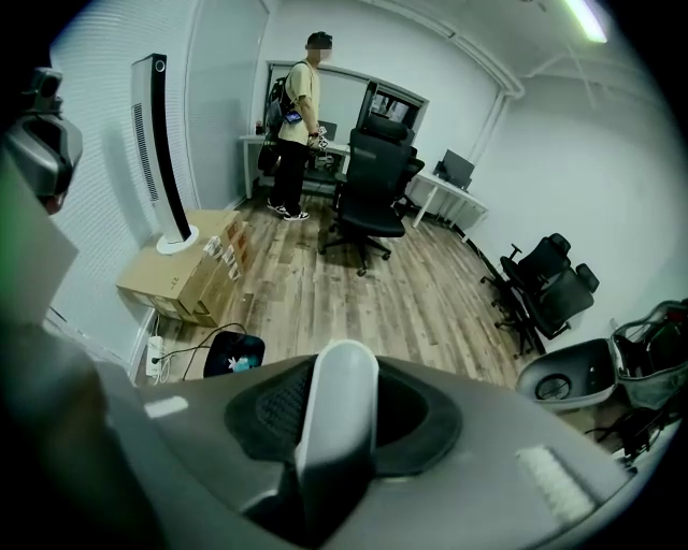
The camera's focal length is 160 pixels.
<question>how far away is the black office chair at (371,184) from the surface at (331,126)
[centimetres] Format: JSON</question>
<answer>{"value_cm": 132}</answer>
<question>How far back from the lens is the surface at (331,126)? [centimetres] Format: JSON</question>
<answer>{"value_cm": 170}</answer>
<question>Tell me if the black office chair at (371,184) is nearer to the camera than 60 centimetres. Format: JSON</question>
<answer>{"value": false}</answer>
